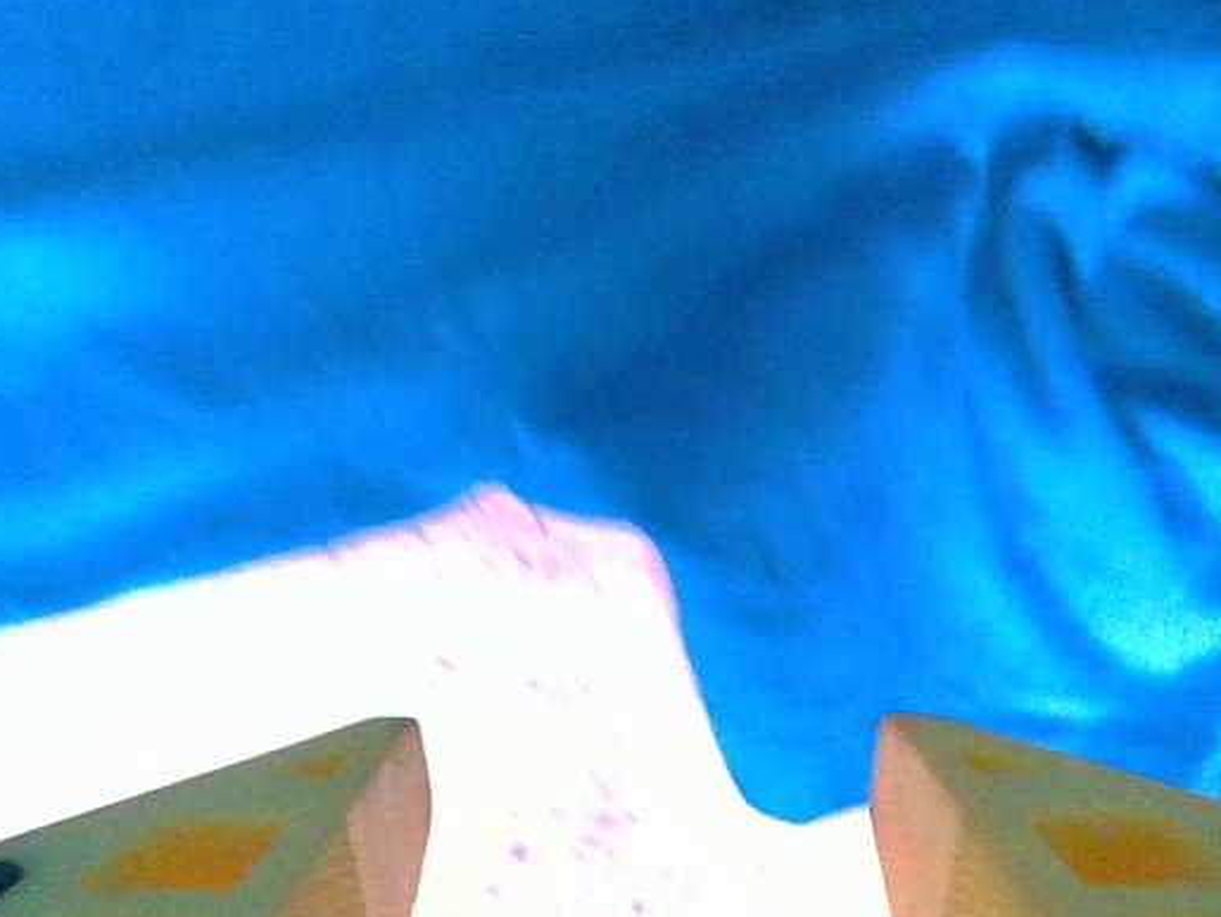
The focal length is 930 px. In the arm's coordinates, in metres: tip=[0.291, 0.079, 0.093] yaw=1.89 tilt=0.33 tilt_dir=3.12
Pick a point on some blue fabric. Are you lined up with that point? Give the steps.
Blue fabric: pixel (830, 212)
Where the gripper would land: (596, 537)
Gap right in the image ≈ 0.043 m
Gap up in the image ≈ 0.060 m
Image right, in the arm's axes = (cos(yaw), sin(yaw)) = (cos(1.89), sin(1.89)) = (-0.314, 0.949)
Image up, in the arm's axes = (-sin(yaw), cos(yaw)) = (-0.949, -0.314)
Move = gap right × image right + gap up × image up = 0.043 × (-0.314, 0.949) + 0.060 × (-0.949, -0.314) = (-0.070, 0.022) m
Goal = tip + move = (0.291, 0.079) + (-0.070, 0.022) = (0.221, 0.101) m
Distance to move = √((-0.070)² + 0.022²) = 0.073 m
Lined up (within 0.02 m)? 0.073 ≥ 0.02, so no
